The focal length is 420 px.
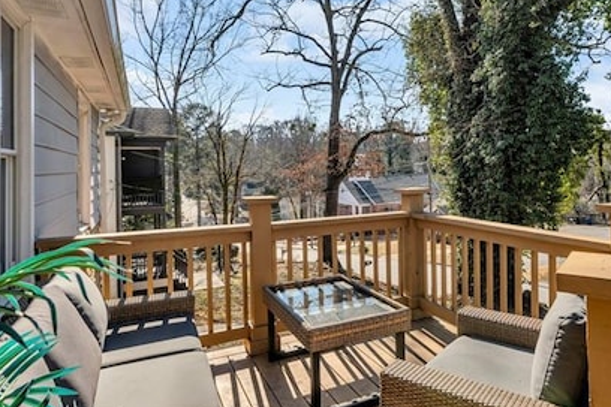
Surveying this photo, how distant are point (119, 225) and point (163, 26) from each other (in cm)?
643

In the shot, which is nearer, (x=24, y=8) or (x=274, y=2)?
(x=24, y=8)

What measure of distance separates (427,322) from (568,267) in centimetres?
328

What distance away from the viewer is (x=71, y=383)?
1.78 m

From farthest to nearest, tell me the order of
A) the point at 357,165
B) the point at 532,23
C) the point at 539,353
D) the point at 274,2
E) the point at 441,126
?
the point at 357,165 → the point at 274,2 → the point at 441,126 → the point at 532,23 → the point at 539,353

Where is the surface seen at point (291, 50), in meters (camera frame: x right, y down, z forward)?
(-0.34, -4.21, 11.14)

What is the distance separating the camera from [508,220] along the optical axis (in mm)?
5814

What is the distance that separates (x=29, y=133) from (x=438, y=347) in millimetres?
3375

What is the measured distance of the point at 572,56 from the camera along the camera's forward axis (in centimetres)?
534

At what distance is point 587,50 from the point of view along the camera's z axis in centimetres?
546

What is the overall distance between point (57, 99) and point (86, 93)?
87.2 inches

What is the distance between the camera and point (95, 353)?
2.23m

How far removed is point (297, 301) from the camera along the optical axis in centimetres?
315

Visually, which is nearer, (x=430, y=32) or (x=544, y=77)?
(x=544, y=77)

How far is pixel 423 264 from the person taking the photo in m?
4.06

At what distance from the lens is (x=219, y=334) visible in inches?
142

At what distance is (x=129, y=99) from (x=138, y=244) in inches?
165

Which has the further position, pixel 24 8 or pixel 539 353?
pixel 24 8

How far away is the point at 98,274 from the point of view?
3.60 meters

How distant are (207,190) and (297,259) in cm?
416

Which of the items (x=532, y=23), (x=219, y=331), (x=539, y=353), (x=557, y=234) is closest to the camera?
(x=539, y=353)

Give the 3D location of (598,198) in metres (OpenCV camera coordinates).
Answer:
(11.80, -0.21, 15.65)

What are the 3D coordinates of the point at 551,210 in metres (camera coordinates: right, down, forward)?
(3.53, 0.09, 5.65)
